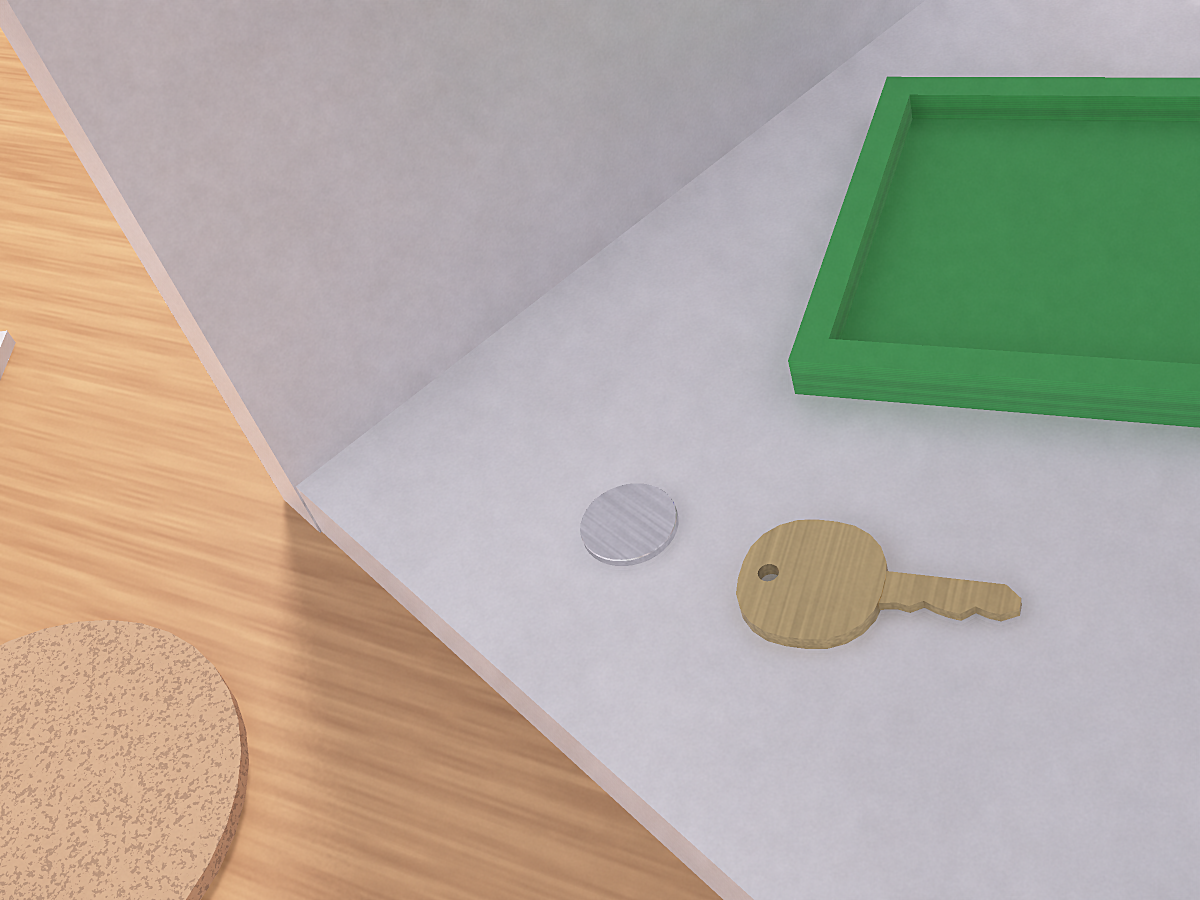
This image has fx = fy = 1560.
Prompt: In terms of depth, which comes first from the camera: the key seen at (845, 587) or the spot at (25, 135)?
Response: the key seen at (845, 587)

Prompt: Ranking the spot at (141, 792) and the spot at (87, 188) by distance from the camera, which comes out farther?
Response: the spot at (87, 188)

Prompt: How far does the camera sit from the coin seen at (629, 524) (millimetres)?
Response: 309 mm

Prompt: Identify the one closer to the camera: the spot at (93, 679) or the spot at (40, 269).
Response: the spot at (93, 679)

Prompt: Estimate the distance between the camera and the spot at (841, 120). (in millimetres)
Response: 381 mm

